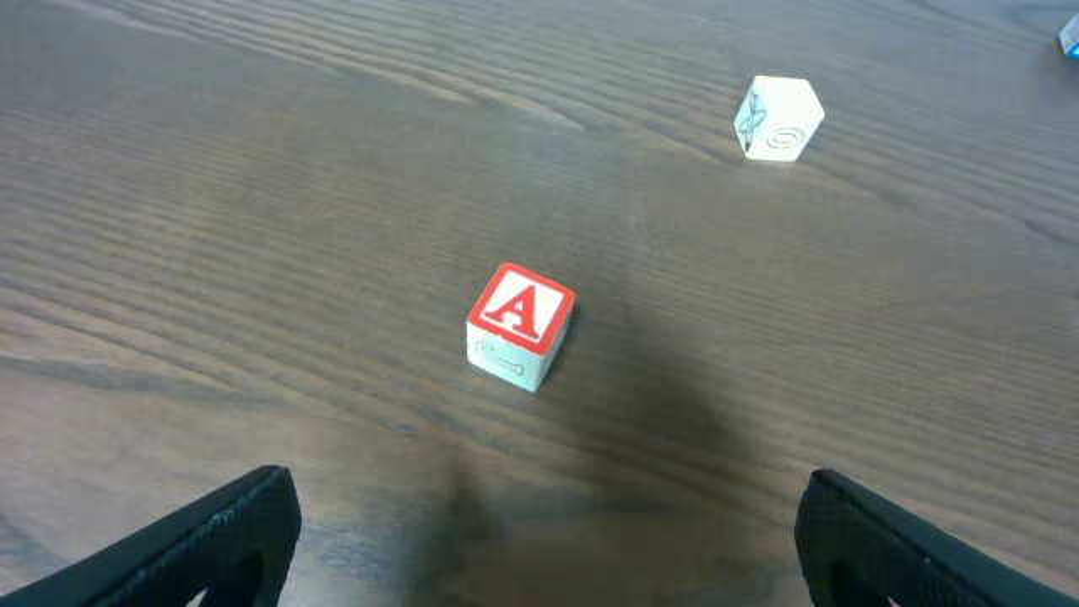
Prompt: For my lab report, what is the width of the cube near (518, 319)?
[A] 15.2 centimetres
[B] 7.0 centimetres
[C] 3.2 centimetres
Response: [C] 3.2 centimetres

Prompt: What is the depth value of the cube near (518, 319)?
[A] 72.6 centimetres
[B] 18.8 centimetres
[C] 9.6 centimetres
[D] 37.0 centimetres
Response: [B] 18.8 centimetres

